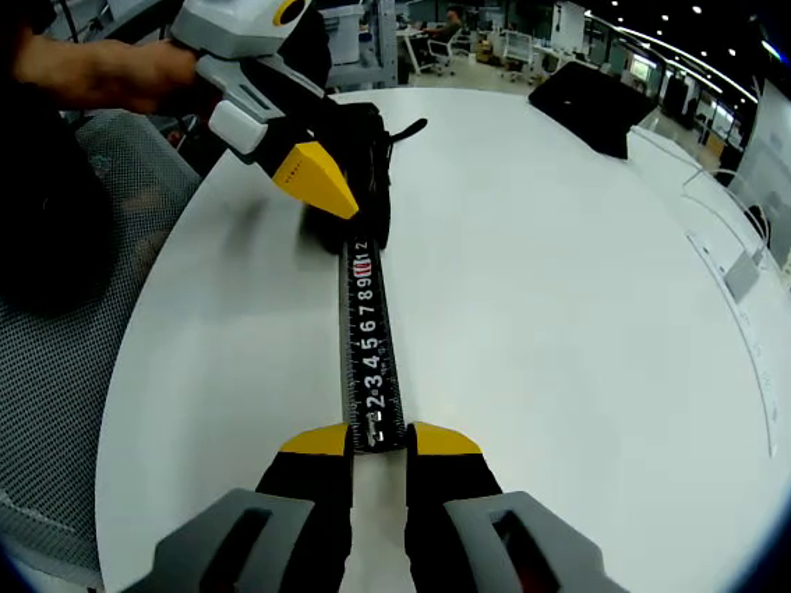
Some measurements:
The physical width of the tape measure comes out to 2.3 cm.
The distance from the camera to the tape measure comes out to 11.6 cm.
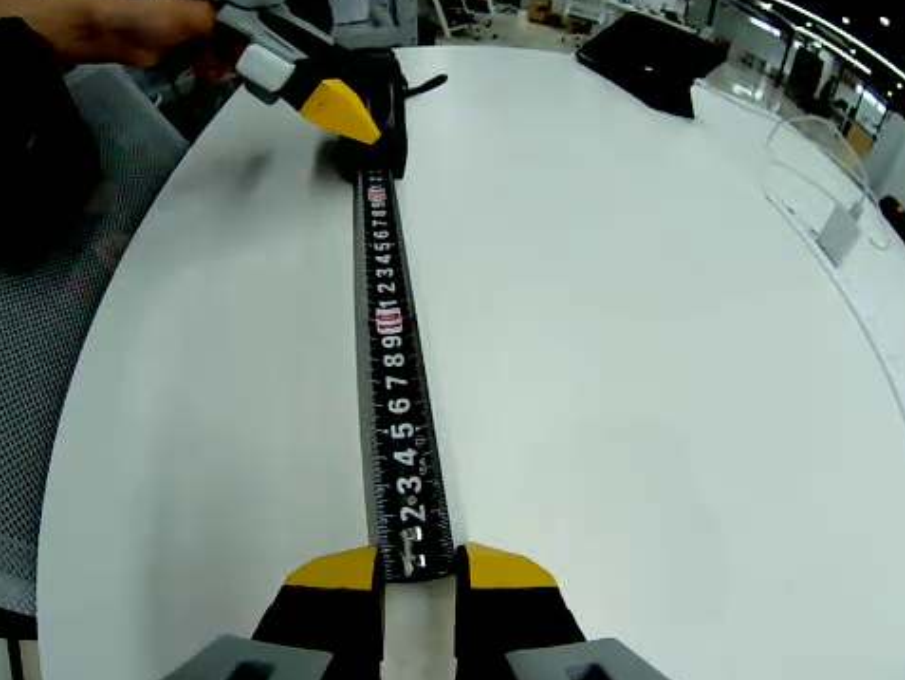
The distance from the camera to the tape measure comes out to 11.6 cm.
